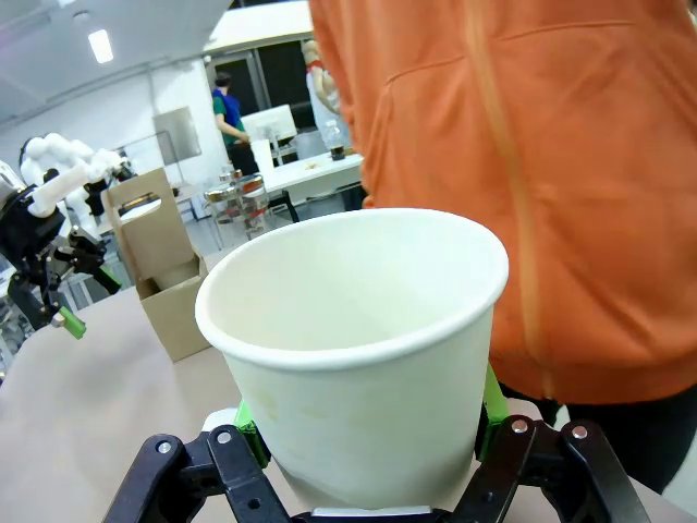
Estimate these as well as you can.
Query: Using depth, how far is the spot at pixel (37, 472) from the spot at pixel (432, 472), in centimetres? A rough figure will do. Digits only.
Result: 44
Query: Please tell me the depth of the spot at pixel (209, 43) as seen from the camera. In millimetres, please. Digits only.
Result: 5298
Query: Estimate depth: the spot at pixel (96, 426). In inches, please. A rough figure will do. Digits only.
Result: 14
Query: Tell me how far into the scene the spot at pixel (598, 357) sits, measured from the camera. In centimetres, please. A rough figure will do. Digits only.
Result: 23
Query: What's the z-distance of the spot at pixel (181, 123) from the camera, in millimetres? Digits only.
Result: 5642
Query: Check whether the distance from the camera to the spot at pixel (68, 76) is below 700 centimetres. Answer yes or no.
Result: Yes.
